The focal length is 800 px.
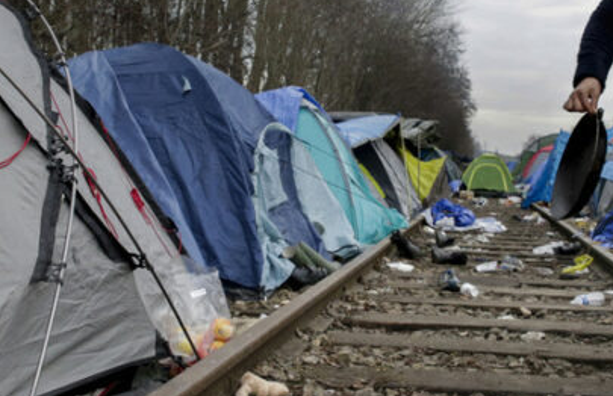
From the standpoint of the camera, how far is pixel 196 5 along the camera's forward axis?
17.4 metres

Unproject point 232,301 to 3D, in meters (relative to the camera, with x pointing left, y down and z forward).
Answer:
(0.54, 0.76, 5.83)

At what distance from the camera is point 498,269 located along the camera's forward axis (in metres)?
8.32

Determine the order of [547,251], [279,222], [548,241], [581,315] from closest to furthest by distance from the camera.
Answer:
[581,315]
[279,222]
[547,251]
[548,241]

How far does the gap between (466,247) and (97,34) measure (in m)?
6.35

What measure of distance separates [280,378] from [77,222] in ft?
3.75

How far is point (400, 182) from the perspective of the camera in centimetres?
1407

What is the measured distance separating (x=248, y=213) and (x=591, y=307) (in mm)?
2544

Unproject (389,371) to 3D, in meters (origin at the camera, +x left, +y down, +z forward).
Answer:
(-0.39, 0.82, 3.85)

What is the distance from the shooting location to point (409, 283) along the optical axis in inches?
283

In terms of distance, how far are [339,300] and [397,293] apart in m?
0.85

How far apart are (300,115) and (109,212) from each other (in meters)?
4.64

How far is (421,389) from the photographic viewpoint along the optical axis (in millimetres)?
3583

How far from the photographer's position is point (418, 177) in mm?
17257

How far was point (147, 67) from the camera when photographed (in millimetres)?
6405

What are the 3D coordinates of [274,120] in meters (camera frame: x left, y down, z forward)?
(0.29, -0.69, 7.10)

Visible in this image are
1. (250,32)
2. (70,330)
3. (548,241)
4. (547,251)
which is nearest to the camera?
(70,330)

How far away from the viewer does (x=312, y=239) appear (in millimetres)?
7422

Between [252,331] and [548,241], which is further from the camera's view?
[548,241]

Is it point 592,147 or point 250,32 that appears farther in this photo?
point 250,32

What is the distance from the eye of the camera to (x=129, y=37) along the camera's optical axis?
12764 millimetres

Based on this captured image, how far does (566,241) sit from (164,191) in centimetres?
738
